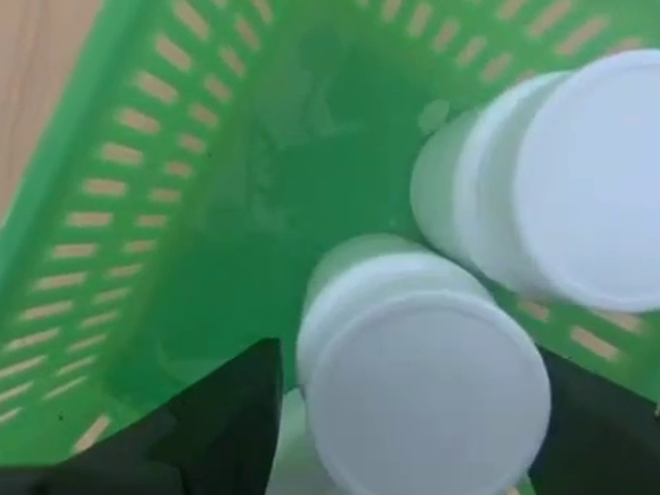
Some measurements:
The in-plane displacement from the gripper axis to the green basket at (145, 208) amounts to 5.8 centimetres left and 2.9 centimetres up.
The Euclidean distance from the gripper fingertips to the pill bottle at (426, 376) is 3.6 centimetres.
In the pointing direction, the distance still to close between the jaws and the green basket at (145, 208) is 3.2 centimetres.
